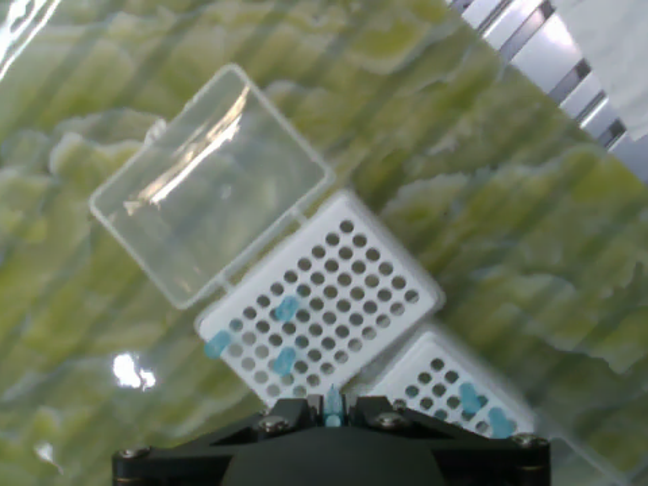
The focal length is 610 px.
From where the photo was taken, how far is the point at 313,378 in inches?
13.51

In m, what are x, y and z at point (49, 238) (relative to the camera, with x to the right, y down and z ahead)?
(-0.177, -0.003, 0.402)

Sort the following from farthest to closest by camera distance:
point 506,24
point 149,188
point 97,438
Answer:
point 97,438, point 149,188, point 506,24

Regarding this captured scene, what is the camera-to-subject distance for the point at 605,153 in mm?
361

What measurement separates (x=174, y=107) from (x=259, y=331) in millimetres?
151

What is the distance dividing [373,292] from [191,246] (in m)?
0.13

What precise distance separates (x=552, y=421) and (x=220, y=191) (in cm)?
25.8

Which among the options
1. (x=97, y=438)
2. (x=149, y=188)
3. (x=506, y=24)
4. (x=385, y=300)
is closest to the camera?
(x=385, y=300)

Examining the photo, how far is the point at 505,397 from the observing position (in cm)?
33.5

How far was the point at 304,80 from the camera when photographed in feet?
1.22

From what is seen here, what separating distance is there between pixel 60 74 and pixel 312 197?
17.4 centimetres

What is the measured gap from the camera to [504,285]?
37.8cm

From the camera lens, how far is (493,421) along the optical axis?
0.34 metres

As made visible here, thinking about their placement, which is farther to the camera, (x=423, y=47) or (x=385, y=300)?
(x=423, y=47)

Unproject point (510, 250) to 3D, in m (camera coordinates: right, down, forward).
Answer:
(0.116, 0.005, 0.375)

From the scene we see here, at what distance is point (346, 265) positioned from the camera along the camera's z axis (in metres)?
0.33

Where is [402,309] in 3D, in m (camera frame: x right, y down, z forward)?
(0.044, 0.037, 0.334)

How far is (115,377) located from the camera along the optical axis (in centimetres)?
41.1

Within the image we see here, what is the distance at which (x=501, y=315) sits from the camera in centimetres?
38.1

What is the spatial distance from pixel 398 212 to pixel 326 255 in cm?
7.1

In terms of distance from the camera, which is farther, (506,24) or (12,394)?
(12,394)

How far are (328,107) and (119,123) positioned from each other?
0.432ft

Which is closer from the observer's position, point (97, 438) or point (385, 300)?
point (385, 300)
